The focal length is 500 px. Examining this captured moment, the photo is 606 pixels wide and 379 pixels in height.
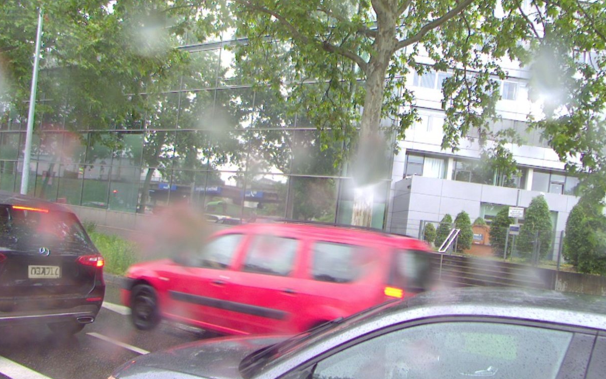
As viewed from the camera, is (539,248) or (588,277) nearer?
(588,277)

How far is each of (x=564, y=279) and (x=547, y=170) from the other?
32.9 m

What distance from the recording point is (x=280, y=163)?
35.1m

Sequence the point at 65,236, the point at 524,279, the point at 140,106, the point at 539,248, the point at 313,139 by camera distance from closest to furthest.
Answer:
1. the point at 65,236
2. the point at 524,279
3. the point at 539,248
4. the point at 140,106
5. the point at 313,139

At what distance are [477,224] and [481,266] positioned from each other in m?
18.4

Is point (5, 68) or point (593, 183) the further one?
point (5, 68)

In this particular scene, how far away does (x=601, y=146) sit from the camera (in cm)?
809

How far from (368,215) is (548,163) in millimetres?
39866

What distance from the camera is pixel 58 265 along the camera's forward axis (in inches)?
201

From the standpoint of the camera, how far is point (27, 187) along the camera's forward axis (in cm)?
1530

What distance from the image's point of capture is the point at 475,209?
123 ft

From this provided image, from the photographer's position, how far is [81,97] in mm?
19334

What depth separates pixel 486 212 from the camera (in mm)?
38252

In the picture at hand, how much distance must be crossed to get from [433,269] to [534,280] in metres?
12.7

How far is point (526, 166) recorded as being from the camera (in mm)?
43947

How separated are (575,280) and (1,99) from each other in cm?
2000

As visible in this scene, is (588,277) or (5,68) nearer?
(588,277)

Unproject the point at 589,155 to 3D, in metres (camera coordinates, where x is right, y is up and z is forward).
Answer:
(4.91, 0.56, 8.36)

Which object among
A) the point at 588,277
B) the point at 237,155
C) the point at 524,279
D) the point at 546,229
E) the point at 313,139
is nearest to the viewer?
the point at 588,277

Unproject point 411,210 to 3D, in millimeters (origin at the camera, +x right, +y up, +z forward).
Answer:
(8223, -1503, 37290)

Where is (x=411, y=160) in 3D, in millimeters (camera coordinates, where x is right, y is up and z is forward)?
(10153, 2519, 46070)

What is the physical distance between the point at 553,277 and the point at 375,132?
9821 millimetres

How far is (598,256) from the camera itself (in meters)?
15.2
